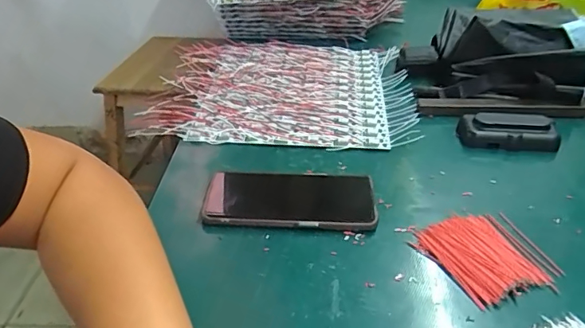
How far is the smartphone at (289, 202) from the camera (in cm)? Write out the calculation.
Edges: (203, 199), (375, 203)
Physical size across the line of sight ≈ 17.0 cm
Apparent size = sqrt((375 - 203)^2 + (203 - 199)^2) = 172 px
Focal length ≈ 470 px
Distance = focal length * physical size / apparent size = 470 * 17.0 / 172 = 46.5 cm
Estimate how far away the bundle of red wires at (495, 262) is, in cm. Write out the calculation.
Edges: (409, 243), (563, 273)
Physical size across the line of sight ≈ 13.5 cm
Apparent size = sqrt((563 - 409)^2 + (273 - 243)^2) = 157 px
Distance = focal length * physical size / apparent size = 470 * 13.5 / 157 = 40.4 cm
